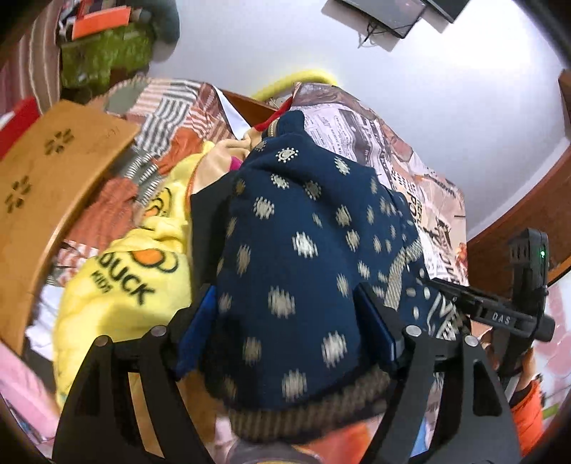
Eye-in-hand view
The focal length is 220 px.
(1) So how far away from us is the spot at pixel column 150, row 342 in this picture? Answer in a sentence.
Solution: Seen from the camera, the spot at pixel column 150, row 342 lies at a depth of 6.3cm.
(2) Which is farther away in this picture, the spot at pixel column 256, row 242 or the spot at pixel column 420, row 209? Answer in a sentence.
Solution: Ranking the spot at pixel column 256, row 242 and the spot at pixel column 420, row 209 by depth, the farther comes out as the spot at pixel column 420, row 209.
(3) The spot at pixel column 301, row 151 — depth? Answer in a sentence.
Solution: The camera depth at the spot at pixel column 301, row 151 is 12.3cm.
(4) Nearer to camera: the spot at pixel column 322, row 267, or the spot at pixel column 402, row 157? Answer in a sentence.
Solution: Out of the spot at pixel column 322, row 267 and the spot at pixel column 402, row 157, closest to the camera is the spot at pixel column 322, row 267.
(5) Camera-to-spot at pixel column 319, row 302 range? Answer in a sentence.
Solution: From the viewpoint of this photo, the spot at pixel column 319, row 302 is 8.6cm away.
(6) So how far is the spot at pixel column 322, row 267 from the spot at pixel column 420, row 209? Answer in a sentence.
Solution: Taking depth into account, the spot at pixel column 322, row 267 and the spot at pixel column 420, row 209 are 52.6cm apart.
